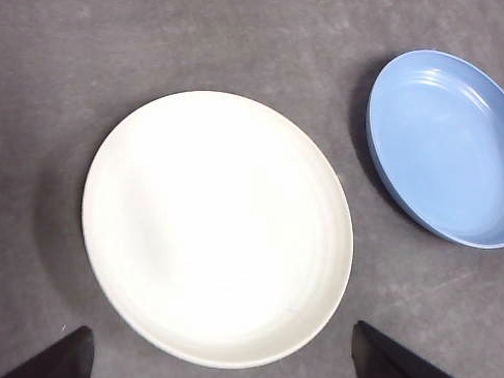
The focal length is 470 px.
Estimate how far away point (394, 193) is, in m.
0.403
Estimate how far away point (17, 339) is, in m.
0.287
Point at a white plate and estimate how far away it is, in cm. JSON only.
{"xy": [218, 228], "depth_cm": 35.0}
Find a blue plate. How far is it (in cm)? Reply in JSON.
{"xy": [455, 147], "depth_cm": 46.8}
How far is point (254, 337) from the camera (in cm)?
32.6
